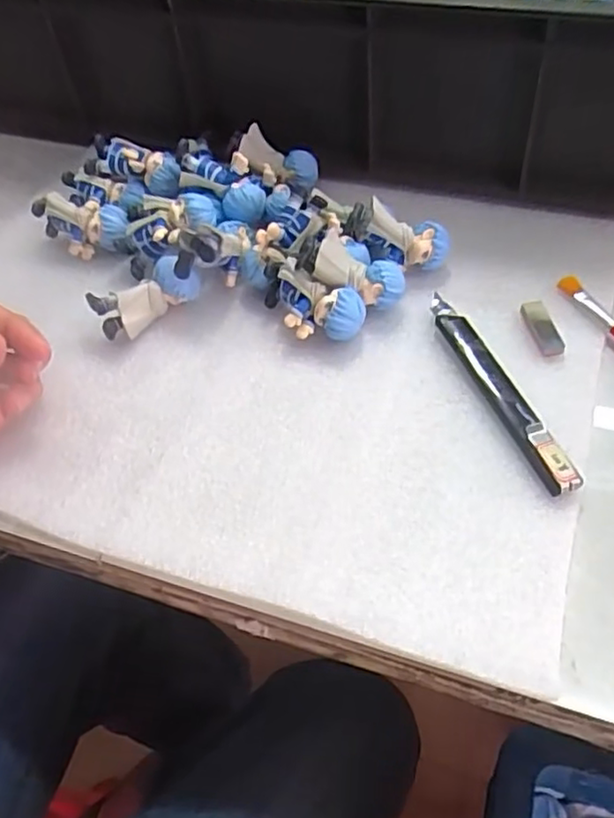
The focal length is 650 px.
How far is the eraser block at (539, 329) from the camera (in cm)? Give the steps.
Edge pixels: (528, 301), (556, 356)
Actual span across the view ≈ 3.4 cm
Span in pixels = √((556 − 528)² + (356 − 301)²) = 62 px
Depth = focal length × actual span / span in pixels = 650 × 3.4 / 62 = 35.6 cm
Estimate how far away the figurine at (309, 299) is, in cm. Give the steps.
Edge pixels: (265, 270), (365, 319)
Actual span across the view ≈ 6.2 cm
Span in pixels = √((365 − 265)² + (319 − 270)²) = 111 px
Depth = focal length × actual span / span in pixels = 650 × 6.2 / 111 = 36.3 cm
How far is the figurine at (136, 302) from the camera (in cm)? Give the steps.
Edge pixels: (101, 327), (201, 278)
Actual span across the view ≈ 6.4 cm
Span in pixels = √((201 − 101)² + (327 − 278)²) = 111 px
Depth = focal length × actual span / span in pixels = 650 × 6.4 / 111 = 37.5 cm
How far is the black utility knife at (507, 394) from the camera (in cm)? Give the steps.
Edge pixels: (434, 294), (571, 492)
Actual span across the view ≈ 12.3 cm
Span in pixels = √((571 − 434)² + (492 − 294)²) = 241 px
Depth = focal length × actual span / span in pixels = 650 × 12.3 / 241 = 33.2 cm
